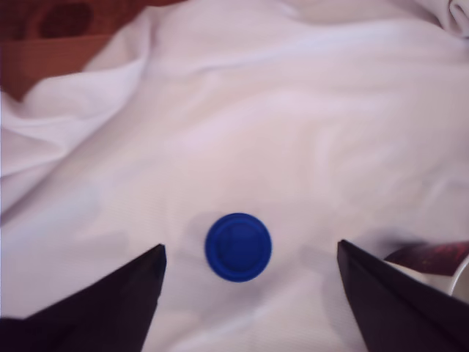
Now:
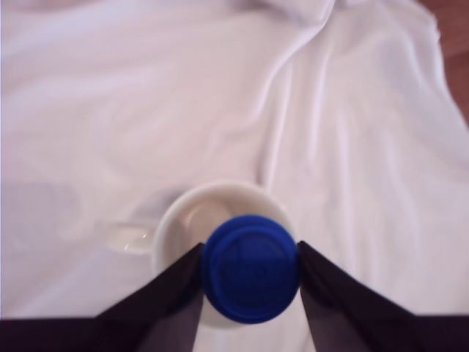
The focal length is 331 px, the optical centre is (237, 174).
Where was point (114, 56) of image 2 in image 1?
[329, 72]
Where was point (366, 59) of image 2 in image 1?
out of view
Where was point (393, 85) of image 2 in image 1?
out of view
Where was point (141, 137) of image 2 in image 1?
[345, 160]
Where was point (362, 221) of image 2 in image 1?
out of view
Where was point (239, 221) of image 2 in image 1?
moved
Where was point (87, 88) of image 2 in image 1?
[298, 99]
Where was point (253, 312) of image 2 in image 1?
moved
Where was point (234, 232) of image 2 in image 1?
moved
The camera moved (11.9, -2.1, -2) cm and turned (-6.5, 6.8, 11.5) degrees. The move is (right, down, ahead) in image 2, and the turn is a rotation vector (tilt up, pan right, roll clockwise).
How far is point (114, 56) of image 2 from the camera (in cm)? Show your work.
Same point in image 1: (329, 72)
Lens distortion: small
With the camera's turn undone = (329, 72) rotated by (6.5, -6.8, -11.5) degrees = (265, 19)
Shift in x = 265 - 114 = 151 px
Pixels from centre = 265 - 237 = 28 px
Depth = (focal length * move right - pixels from centre * move ahead) / shift = (331 * 11.9 - 28 * (-2)) / 151 = (3938.9 - (-56)) / 151 = 3994.9 / 151 = 26.5 cm
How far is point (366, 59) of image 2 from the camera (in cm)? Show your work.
Same point in image 1: out of view, so can't triangulate
Depth ~ 32.0 cm
